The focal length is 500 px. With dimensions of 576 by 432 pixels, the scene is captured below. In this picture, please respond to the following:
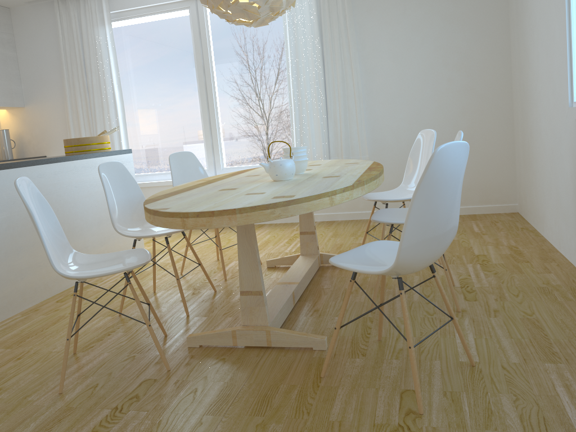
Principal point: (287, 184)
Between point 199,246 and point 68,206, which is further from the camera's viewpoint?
point 199,246

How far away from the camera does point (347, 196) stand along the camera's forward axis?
215 centimetres

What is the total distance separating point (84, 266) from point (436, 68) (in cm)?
371

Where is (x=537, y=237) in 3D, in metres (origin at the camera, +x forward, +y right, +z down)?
(3.78, 1.90, 0.40)

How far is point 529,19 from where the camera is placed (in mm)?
3790

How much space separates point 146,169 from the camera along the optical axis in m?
5.77

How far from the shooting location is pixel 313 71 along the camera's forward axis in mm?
4954

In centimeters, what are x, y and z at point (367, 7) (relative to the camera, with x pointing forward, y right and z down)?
(483, 77, -172)

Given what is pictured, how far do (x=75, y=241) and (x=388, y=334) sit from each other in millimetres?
2504

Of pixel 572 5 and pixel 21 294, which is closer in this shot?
pixel 572 5

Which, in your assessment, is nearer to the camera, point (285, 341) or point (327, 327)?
point (285, 341)

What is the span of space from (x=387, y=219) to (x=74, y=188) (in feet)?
7.87

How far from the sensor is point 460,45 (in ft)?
15.3

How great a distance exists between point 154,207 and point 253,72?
351cm

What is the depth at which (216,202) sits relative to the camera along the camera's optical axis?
2.02 metres

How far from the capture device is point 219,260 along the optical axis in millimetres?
4011

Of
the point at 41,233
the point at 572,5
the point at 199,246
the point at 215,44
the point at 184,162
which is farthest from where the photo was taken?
the point at 215,44

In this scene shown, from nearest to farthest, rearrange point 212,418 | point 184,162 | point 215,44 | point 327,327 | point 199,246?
point 212,418, point 327,327, point 184,162, point 199,246, point 215,44

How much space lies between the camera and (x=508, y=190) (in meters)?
4.74

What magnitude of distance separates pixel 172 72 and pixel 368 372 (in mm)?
4362

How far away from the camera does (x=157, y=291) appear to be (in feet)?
11.0

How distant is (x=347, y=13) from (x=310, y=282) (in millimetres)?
2827

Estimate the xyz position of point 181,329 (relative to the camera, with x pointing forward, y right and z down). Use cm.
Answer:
(262, -56, 77)
